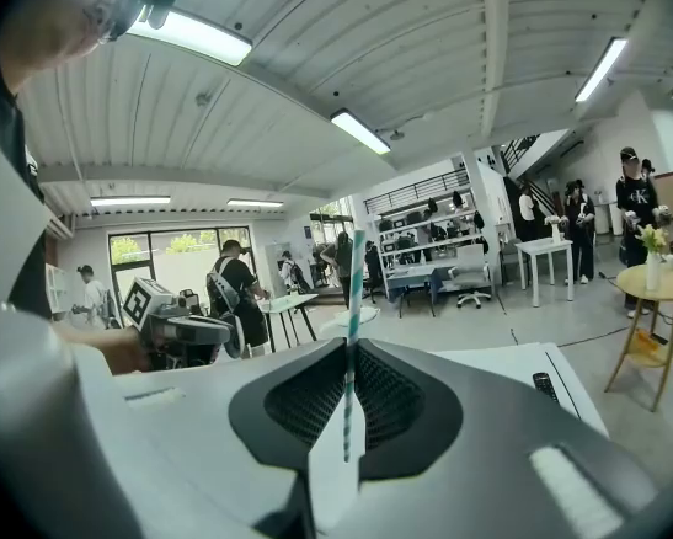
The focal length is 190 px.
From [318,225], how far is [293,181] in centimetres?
210.0

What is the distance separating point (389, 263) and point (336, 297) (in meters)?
1.632

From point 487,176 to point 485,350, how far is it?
6023 mm

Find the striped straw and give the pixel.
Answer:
(356, 284)

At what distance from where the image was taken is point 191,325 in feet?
0.775

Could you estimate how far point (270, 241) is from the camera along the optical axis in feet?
17.124

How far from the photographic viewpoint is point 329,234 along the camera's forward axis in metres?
5.442

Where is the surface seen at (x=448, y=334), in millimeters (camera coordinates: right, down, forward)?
(1304, 794, 1942)

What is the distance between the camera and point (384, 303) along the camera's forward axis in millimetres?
3611

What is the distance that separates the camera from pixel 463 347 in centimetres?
161.6

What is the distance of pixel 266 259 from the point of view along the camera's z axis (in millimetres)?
5018

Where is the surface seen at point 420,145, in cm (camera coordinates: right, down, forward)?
(154.2, -231.1, 283.4)

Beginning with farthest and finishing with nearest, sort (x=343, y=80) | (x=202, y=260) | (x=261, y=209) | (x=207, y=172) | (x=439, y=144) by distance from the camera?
(x=261, y=209), (x=202, y=260), (x=439, y=144), (x=207, y=172), (x=343, y=80)

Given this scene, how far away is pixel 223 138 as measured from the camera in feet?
5.882

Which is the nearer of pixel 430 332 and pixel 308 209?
pixel 430 332

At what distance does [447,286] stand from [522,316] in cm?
133.7

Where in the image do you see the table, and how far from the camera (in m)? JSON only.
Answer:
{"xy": [496, 366], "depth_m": 0.430}

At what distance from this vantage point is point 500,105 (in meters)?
1.491

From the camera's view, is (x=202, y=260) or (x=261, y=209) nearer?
(x=202, y=260)
